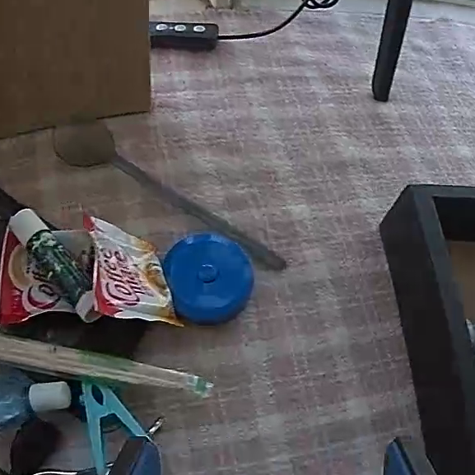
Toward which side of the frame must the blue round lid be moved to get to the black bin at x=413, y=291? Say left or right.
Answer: right
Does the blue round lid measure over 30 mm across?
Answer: yes
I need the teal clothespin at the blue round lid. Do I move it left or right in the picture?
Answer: right
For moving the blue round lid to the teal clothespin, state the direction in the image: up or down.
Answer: down
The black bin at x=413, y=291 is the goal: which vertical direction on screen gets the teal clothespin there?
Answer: up
